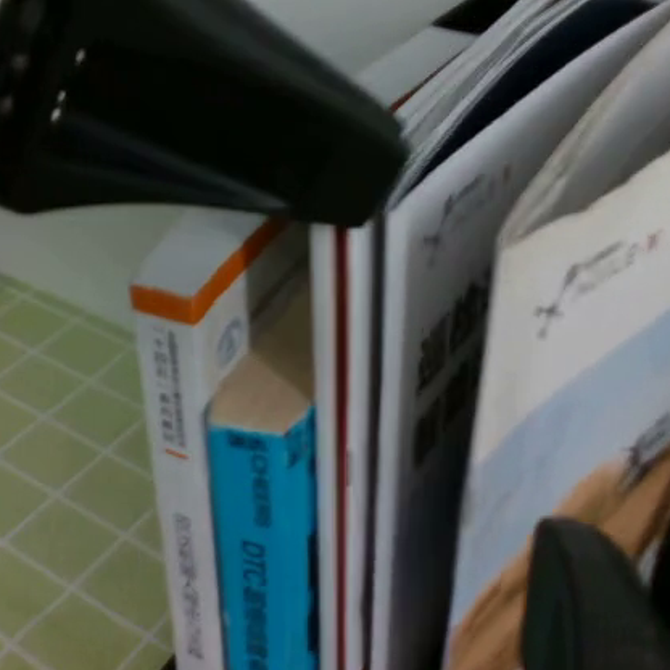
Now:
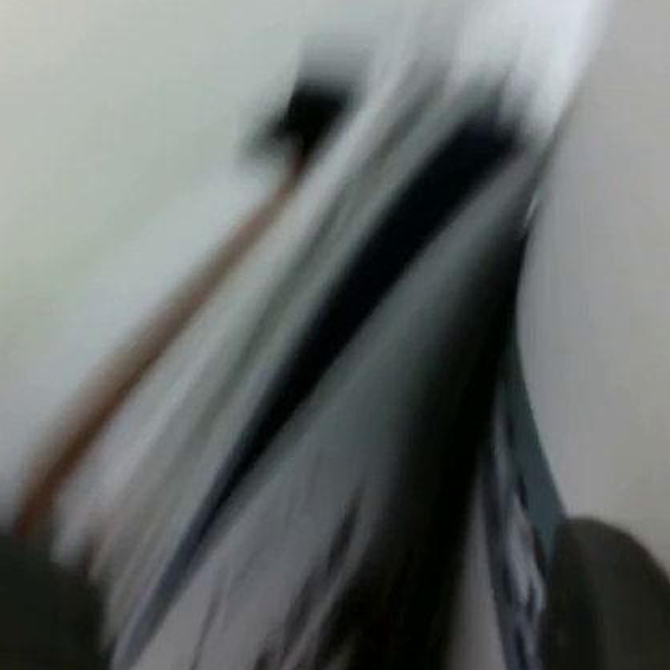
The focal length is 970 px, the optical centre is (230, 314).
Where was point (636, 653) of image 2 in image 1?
on the gripper
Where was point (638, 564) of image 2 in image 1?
on the gripper
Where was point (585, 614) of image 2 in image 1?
on the gripper
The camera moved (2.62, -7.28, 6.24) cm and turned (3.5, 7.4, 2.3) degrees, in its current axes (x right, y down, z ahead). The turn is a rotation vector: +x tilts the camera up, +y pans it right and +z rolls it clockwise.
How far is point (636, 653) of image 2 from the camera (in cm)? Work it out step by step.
In image 1: it moves with the camera, so can't triangulate
Estimated depth ~ 8.2 cm
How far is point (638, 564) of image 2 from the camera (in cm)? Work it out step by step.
In image 1: it moves with the camera, so can't triangulate
Estimated depth ~ 9.8 cm
